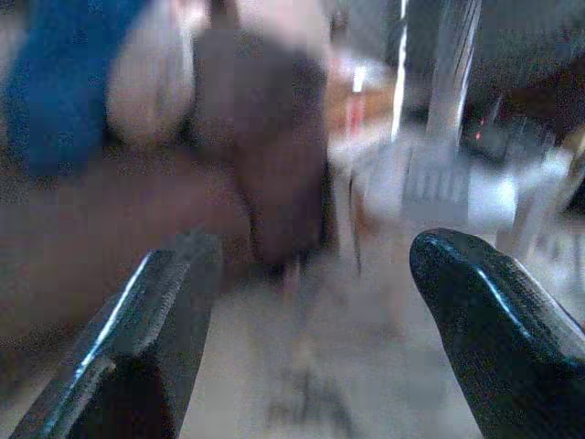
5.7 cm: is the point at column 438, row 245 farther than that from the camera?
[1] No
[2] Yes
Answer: [2] Yes
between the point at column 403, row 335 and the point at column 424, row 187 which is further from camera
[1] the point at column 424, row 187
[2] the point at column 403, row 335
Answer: [2] the point at column 403, row 335
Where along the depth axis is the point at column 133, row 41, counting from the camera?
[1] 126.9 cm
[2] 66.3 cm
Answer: [2] 66.3 cm
